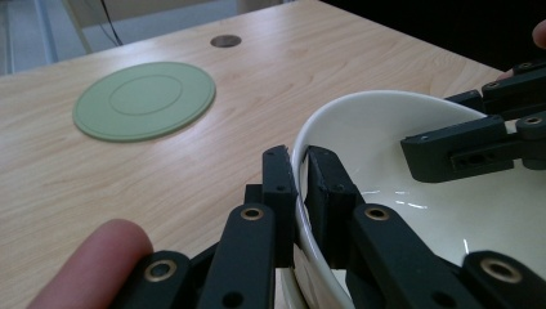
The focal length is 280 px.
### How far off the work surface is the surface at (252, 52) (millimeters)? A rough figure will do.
approx. 0 mm

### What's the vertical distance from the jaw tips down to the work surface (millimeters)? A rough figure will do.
approx. 105 mm

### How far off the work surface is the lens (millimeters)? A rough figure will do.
approx. 191 mm

